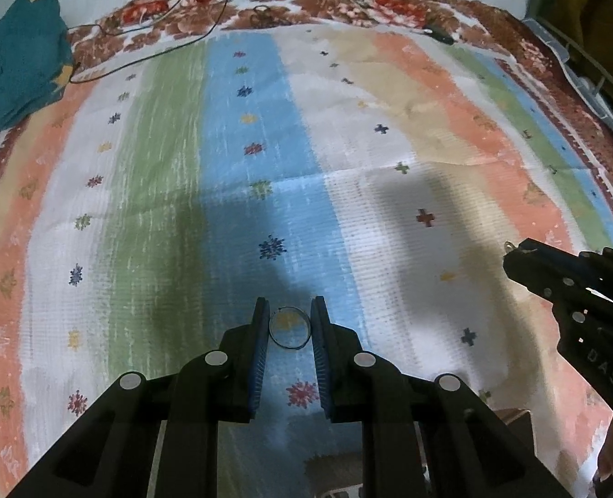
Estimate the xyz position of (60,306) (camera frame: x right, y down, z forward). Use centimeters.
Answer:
(-22.2, 5.6, 17.9)

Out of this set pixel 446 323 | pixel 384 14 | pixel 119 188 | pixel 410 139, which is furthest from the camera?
pixel 384 14

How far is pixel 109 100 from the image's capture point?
310mm

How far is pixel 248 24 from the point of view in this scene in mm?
444

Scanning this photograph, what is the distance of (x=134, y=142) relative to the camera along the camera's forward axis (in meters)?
0.271

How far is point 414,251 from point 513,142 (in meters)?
0.295

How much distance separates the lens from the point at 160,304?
7.70 inches

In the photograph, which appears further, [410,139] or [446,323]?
[410,139]

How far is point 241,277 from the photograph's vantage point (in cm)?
21.4

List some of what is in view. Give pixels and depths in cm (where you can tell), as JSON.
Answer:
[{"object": "thin ring", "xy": [289, 333]}, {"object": "striped bedspread", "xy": [445, 120], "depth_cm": 31.8}, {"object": "brown box", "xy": [513, 424]}]

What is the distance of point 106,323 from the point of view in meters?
0.180

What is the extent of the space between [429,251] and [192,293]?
200 mm

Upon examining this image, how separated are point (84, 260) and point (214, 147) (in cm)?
17.7

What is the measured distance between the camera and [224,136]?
0.918 ft

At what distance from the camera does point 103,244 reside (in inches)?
8.32

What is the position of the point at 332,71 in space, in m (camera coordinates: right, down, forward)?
(0.042, -0.261, 0.353)

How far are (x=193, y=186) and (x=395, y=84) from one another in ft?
1.049

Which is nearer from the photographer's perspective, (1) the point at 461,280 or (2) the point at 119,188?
(1) the point at 461,280
